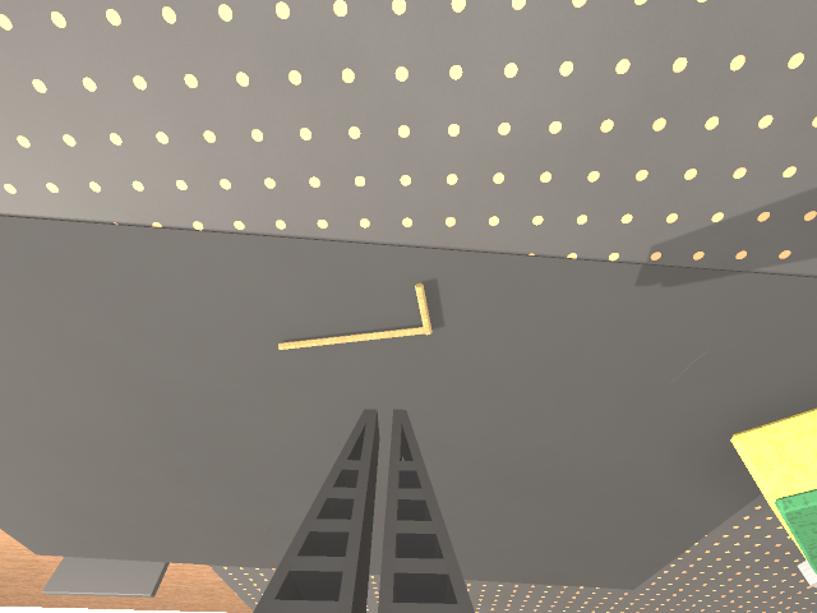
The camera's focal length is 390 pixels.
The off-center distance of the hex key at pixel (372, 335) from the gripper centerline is 0.9 centimeters to the left.
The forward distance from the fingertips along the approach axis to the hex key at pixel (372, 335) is 4.2 centimeters.
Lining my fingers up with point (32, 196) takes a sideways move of 12.1 centimeters to the left.
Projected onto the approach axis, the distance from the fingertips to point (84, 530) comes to 5.3 centimeters.
